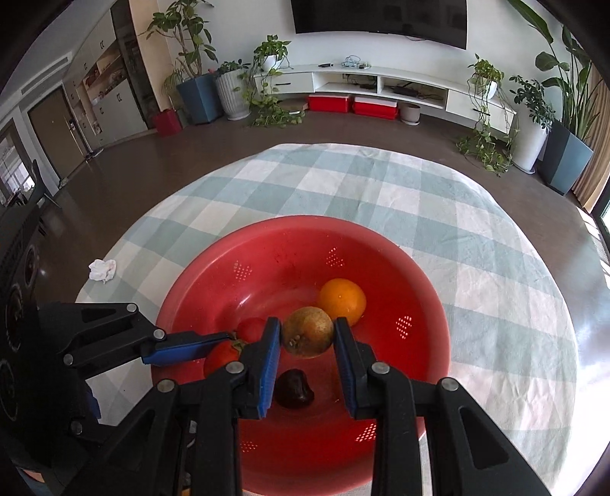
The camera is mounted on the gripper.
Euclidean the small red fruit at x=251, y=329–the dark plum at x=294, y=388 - 0.055 m
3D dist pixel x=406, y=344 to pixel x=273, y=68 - 2.072 m
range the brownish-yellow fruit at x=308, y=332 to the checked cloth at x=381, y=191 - 0.240 m
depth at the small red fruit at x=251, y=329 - 0.168 m
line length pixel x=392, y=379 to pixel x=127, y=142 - 4.222 m
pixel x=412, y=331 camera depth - 0.143 m
